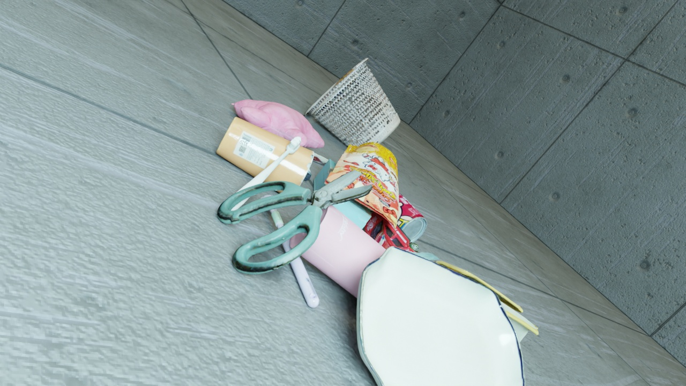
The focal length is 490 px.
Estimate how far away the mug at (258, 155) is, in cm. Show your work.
Opposite edges: (223, 135), (308, 173)
True span parallel to the image plane ≈ 13.2 cm
Apparent span = √((308 - 223)² + (173 - 135)²) = 93 px
Distance from the camera = focal length × true span / apparent span = 490 × 13.2 / 93 = 69.5 cm
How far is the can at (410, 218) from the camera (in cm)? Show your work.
Opposite edges: (399, 196), (425, 230)
True span parallel to the image plane ≈ 7.9 cm
Apparent span = √((425 - 399)² + (230 - 196)²) = 43 px
Distance from the camera = focal length × true span / apparent span = 490 × 7.9 / 43 = 90.0 cm
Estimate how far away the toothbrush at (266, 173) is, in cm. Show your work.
Opposite edges: (300, 138), (231, 209)
True span parallel to the image plane ≈ 12.4 cm
Apparent span = √((300 - 231)² + (209 - 138)²) = 99 px
Distance from the camera = focal length × true span / apparent span = 490 × 12.4 / 99 = 61.4 cm
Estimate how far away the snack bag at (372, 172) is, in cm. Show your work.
Opposite edges: (331, 170), (400, 215)
True span parallel to the image plane ≈ 13.1 cm
Apparent span = √((400 - 331)² + (215 - 170)²) = 82 px
Distance from the camera = focal length × true span / apparent span = 490 × 13.1 / 82 = 78.3 cm
